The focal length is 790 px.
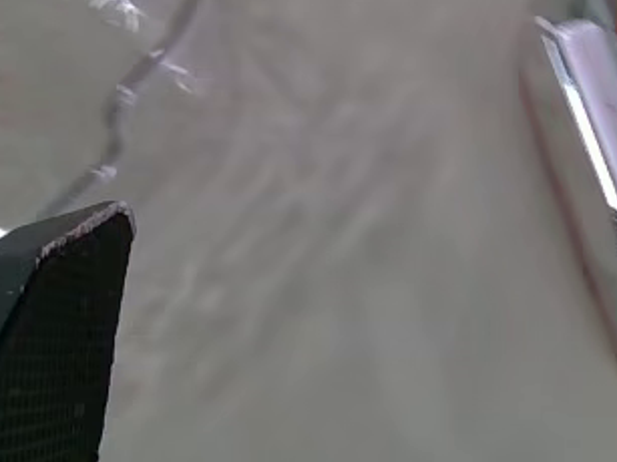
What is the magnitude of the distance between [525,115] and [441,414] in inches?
3.28

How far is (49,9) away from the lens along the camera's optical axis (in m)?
0.23

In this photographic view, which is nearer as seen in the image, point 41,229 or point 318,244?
point 41,229

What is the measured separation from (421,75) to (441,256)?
0.05m

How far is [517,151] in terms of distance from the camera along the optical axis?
0.21 m

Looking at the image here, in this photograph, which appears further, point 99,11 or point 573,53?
point 99,11

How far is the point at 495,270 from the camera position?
0.663 feet

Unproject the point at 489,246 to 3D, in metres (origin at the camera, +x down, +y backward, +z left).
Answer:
(0.004, -0.204, -0.046)

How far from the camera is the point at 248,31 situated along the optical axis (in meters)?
0.22

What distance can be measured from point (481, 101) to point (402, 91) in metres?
0.02

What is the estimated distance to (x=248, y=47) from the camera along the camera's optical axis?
0.730ft

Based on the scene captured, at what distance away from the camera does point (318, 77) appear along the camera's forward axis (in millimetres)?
220

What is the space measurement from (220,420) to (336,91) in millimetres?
92

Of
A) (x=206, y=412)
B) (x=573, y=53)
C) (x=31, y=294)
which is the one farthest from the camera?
(x=206, y=412)

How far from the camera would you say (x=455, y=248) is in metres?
0.20

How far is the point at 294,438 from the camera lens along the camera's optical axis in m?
0.19

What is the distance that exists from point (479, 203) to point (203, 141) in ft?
0.25

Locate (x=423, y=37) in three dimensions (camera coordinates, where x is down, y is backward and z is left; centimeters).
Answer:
(-5.6, -22.5, -3.3)

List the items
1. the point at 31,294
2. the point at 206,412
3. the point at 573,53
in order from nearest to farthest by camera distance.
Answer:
1. the point at 31,294
2. the point at 573,53
3. the point at 206,412

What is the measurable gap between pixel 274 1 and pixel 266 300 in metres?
0.09

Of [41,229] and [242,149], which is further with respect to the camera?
[242,149]

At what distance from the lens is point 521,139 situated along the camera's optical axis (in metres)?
0.21

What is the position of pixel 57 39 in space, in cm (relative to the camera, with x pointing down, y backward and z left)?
(-5.7, -23.1, 7.4)
